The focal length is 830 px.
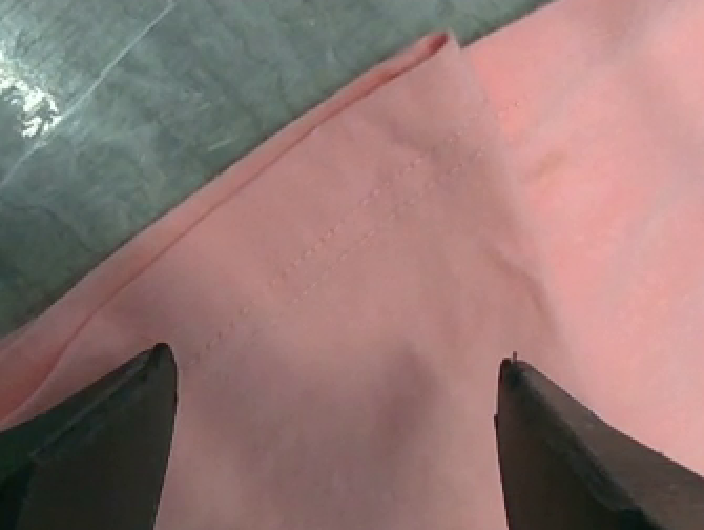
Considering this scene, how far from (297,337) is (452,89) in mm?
64

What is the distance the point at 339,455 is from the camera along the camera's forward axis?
18.6cm

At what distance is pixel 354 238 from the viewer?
0.178m

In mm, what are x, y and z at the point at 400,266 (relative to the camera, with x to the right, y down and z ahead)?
(11, 0, 186)

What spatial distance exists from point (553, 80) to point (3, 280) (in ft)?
0.426

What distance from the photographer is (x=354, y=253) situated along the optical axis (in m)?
0.179

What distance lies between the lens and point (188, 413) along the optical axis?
0.168 m

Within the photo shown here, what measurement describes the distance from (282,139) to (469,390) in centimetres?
7.8

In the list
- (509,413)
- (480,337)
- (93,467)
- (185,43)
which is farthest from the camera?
(480,337)

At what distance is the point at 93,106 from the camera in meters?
0.154

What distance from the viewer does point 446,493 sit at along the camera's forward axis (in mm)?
201

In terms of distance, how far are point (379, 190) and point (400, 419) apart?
5.4 centimetres

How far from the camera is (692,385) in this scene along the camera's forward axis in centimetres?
23.5

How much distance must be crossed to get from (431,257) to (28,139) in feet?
0.292

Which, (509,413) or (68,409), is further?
(509,413)

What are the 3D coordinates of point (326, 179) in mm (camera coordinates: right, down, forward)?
(-5, -17, 170)

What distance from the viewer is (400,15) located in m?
0.180

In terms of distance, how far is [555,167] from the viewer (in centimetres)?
20.1

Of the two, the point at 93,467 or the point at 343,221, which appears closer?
the point at 93,467

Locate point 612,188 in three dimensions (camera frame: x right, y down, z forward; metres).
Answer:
(0.067, -0.020, 0.210)

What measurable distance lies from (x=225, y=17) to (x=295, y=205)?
0.039 meters

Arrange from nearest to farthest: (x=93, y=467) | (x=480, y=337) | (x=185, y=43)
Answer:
(x=93, y=467), (x=185, y=43), (x=480, y=337)

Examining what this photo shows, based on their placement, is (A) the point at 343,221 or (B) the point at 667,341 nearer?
(A) the point at 343,221
